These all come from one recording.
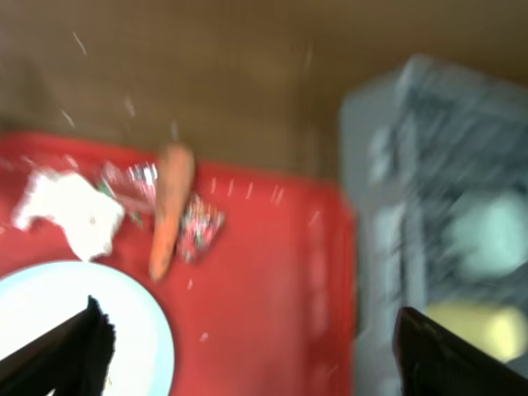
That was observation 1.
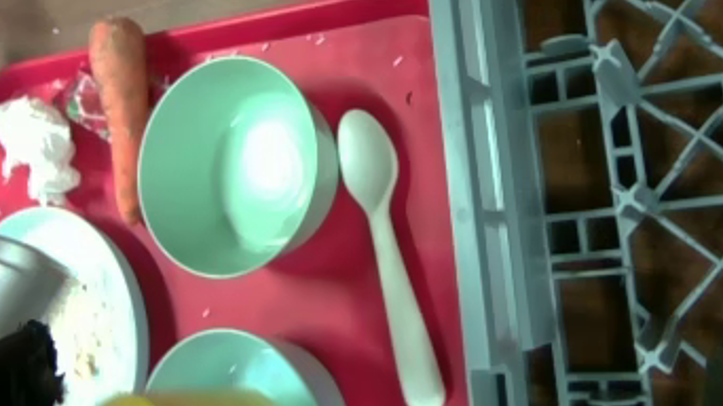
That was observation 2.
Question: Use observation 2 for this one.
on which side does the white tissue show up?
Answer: left

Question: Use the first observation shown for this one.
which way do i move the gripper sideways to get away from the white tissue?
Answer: right

